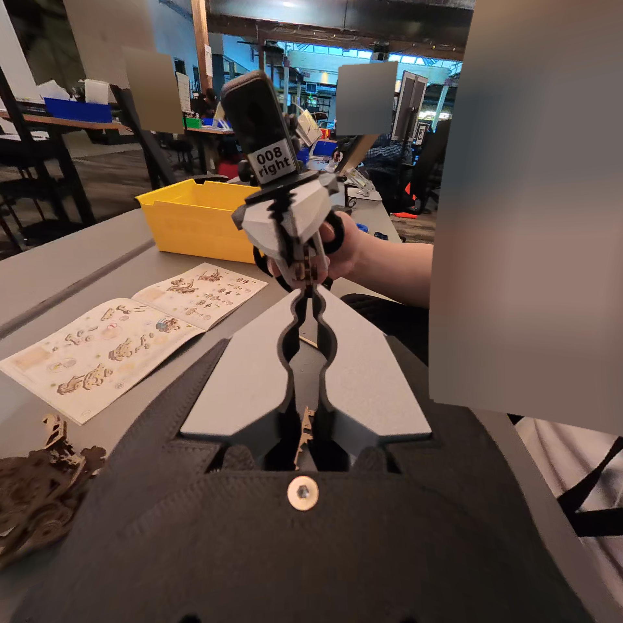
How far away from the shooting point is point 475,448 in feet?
0.200

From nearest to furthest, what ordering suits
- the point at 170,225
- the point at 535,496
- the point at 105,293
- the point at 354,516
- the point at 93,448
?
the point at 354,516 < the point at 93,448 < the point at 535,496 < the point at 105,293 < the point at 170,225

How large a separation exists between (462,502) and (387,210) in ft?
7.371

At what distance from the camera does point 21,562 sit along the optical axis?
160 mm

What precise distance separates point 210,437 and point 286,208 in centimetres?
20.0

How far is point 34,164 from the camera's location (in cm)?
139.8

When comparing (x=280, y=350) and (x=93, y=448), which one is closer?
(x=280, y=350)

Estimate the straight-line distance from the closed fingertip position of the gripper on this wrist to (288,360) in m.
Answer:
0.059

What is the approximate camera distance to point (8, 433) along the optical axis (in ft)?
0.718

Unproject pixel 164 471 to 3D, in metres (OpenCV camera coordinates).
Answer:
(-0.032, 0.035, 0.057)

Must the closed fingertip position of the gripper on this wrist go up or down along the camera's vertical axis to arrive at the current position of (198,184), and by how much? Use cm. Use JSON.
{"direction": "up", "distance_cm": 28.9}

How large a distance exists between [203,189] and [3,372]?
1.684ft

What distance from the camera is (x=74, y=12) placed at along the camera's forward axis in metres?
4.528

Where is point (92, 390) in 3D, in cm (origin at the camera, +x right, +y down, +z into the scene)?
(-21.6, 7.8, 25.8)

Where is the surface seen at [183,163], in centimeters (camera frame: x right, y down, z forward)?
(-205.4, -237.8, 420.5)

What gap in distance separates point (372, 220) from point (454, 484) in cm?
101.2

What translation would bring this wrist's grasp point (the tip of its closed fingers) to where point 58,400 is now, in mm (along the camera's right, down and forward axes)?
(-239, 98, 94)

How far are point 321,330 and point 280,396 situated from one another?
37mm

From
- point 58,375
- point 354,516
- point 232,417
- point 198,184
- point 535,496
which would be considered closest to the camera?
point 354,516

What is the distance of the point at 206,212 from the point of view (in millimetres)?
458

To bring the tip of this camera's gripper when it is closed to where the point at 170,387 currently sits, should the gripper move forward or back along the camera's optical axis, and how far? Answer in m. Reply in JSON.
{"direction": "back", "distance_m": 0.076}

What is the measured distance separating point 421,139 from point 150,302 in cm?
424.8

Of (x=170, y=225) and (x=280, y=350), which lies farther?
(x=170, y=225)

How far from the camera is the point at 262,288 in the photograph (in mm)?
447

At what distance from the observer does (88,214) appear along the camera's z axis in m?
2.090

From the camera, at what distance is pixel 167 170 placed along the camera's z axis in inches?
43.17
